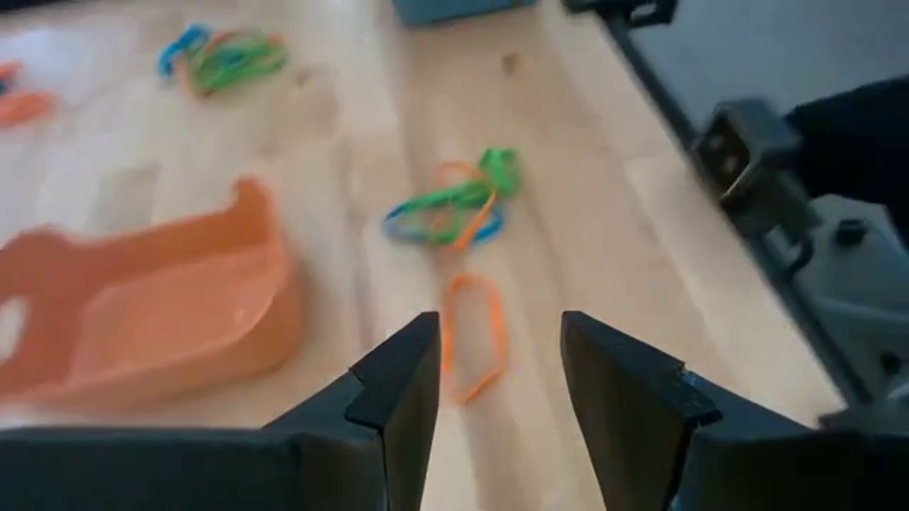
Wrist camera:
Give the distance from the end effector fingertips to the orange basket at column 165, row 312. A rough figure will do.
approx 10 in

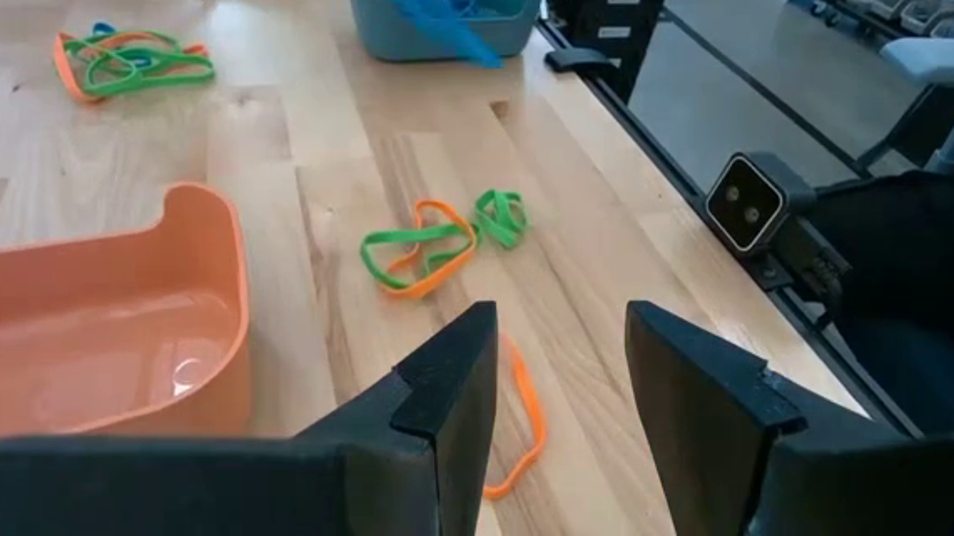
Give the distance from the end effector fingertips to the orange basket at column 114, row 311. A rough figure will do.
approx 9 in

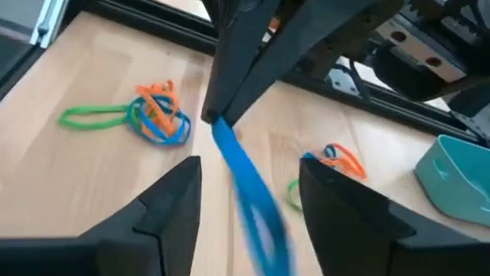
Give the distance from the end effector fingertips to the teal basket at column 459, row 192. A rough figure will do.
approx 16 in

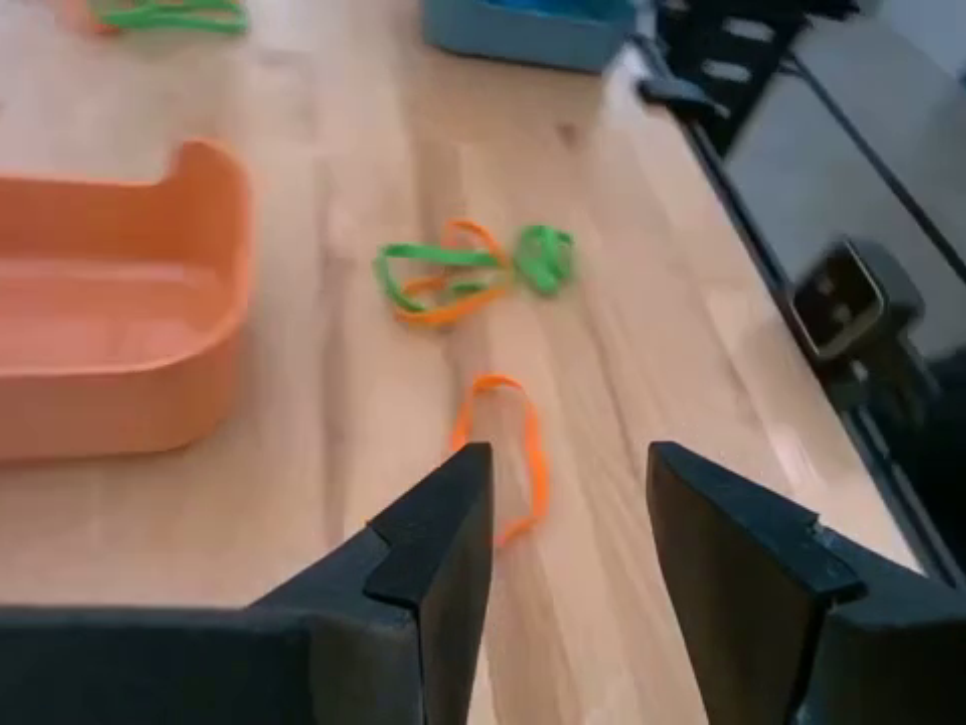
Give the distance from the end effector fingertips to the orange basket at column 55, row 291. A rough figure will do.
approx 9 in

